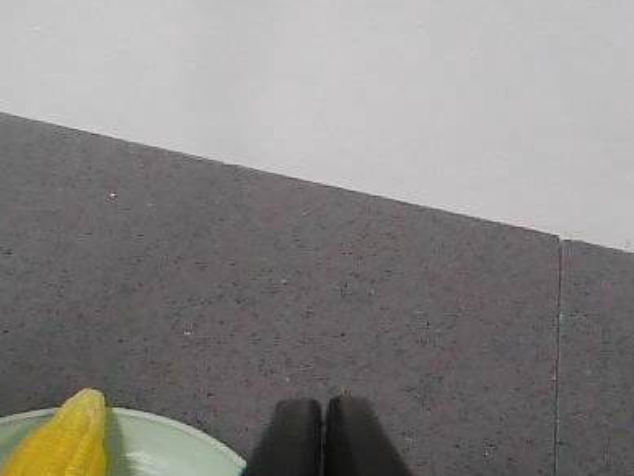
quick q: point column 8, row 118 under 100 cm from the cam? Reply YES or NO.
YES.
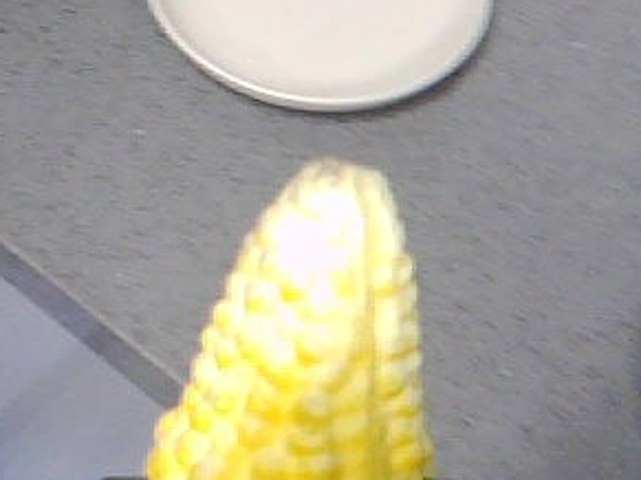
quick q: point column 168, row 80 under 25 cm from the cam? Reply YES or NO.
NO.
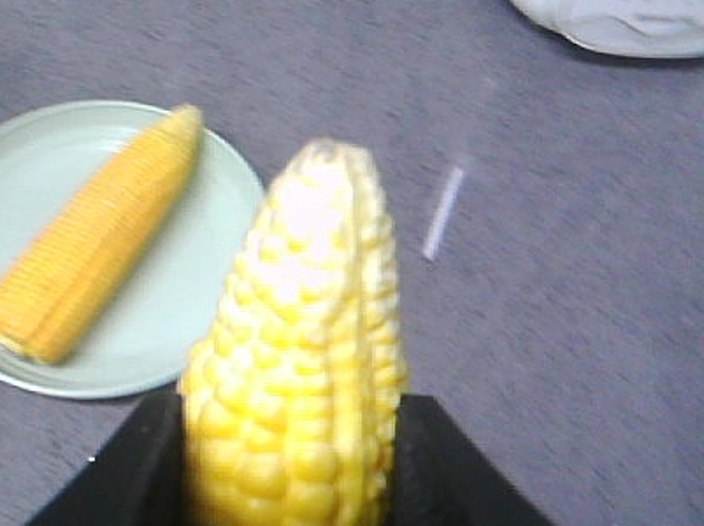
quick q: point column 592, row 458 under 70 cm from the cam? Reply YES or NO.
YES.
